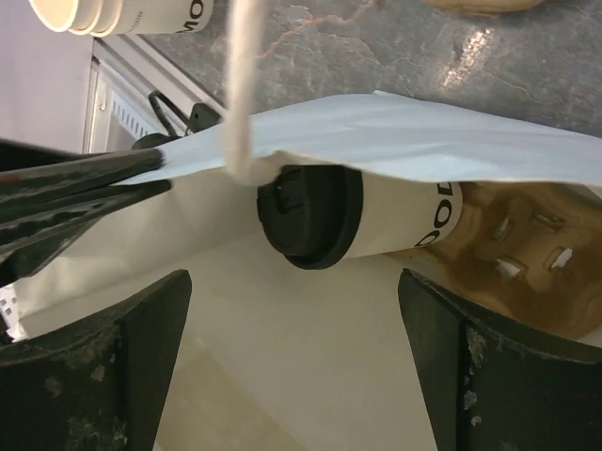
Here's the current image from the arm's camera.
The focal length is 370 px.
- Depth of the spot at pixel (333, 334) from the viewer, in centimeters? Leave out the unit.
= 20.8
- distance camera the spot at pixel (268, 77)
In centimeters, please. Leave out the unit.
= 36.5
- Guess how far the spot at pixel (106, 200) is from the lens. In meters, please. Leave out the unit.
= 0.090
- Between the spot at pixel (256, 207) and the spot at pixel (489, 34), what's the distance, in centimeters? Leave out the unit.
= 20.1
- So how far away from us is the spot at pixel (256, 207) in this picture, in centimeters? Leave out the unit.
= 23.4
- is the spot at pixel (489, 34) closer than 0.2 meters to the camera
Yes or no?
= No
